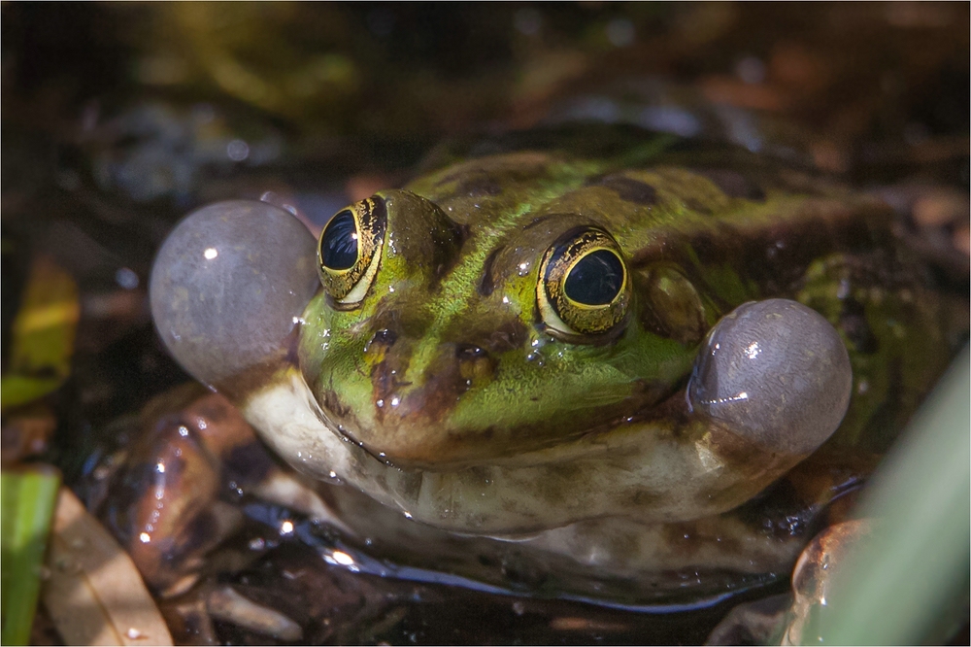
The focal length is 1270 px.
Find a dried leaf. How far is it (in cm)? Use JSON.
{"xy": [97, 585], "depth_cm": 9.4}
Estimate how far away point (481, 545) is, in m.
0.095
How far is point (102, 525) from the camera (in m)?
0.098
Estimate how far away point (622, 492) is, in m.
0.088
